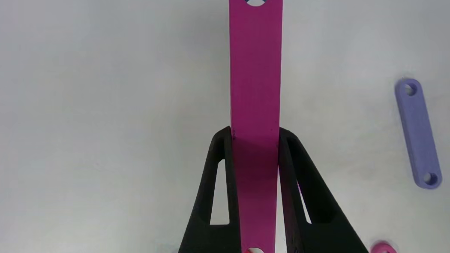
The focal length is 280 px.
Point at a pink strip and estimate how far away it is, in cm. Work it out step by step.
Pixel: (255, 73)
Endpoints: (231, 134), (278, 134)
Span in the image = 278 - 231 = 47 px
True span: about 2.0 cm
Depth = focal length * true span / span in the image = 280 * 2.0 / 47 = 11.9 cm
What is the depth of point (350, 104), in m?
0.221
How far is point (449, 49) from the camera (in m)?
0.221
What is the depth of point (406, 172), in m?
0.219
